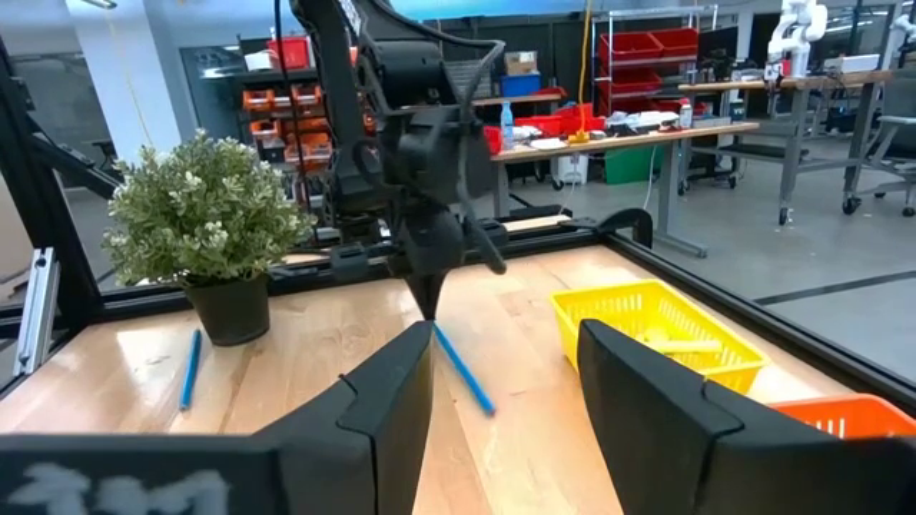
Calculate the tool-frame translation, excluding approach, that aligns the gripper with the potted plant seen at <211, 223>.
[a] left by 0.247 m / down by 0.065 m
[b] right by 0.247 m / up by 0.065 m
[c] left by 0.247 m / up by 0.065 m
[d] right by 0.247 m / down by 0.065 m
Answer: [a] left by 0.247 m / down by 0.065 m
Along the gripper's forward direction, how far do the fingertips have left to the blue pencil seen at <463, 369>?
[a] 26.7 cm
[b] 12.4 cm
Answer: [a] 26.7 cm
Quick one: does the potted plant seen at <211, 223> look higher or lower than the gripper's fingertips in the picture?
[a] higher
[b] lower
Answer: [a] higher
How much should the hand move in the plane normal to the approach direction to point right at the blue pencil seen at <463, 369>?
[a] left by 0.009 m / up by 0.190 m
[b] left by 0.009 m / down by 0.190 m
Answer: [b] left by 0.009 m / down by 0.190 m
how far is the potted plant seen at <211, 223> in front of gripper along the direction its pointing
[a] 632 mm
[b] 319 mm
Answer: [b] 319 mm
